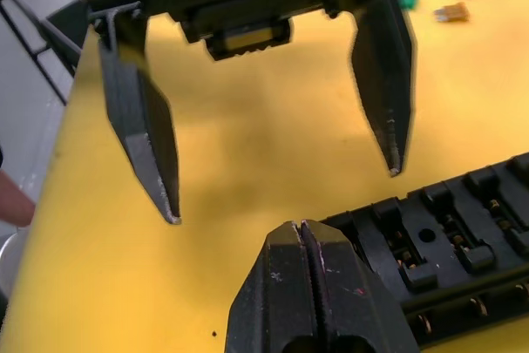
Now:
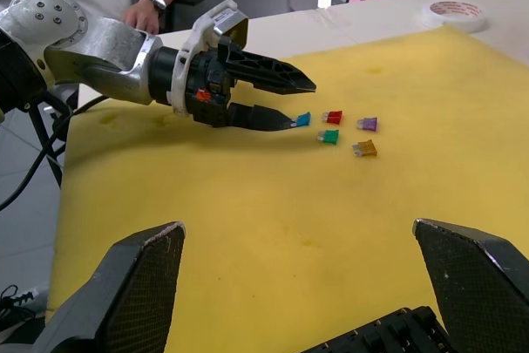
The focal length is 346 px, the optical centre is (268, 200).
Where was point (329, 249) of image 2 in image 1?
hidden
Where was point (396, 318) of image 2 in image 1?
[478, 175]
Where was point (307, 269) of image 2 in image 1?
[353, 135]
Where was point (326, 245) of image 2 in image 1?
hidden
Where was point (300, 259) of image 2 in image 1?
[346, 124]
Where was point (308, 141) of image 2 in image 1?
hidden
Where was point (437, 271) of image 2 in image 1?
on the gripper
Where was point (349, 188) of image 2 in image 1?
hidden
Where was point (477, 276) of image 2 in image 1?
on the gripper
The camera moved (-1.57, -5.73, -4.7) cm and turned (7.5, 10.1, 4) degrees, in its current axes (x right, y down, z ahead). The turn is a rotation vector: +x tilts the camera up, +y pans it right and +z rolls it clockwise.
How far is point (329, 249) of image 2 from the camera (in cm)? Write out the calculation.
In image 1: hidden, so can't triangulate
Estimated depth ≈ 24.0 cm
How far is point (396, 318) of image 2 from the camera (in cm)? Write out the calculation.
In image 1: (478, 175)
Lens distortion: small
With the camera's turn undone = (478, 175) rotated by (-7.5, -10.1, -4) degrees = (401, 209)
Parallax in y = 209 - 318 = -109 px
Pixels from centre = 209 - 200 = 9 px
Depth = (focal length × move down - pixels from centre × move ahead) / parallax = (346 × (-5.73) - 9 × (-4.7)) / (-109) = (-1982.58 - (-42.3)) / (-109) = -1940.28 / (-109) = 17.8 cm
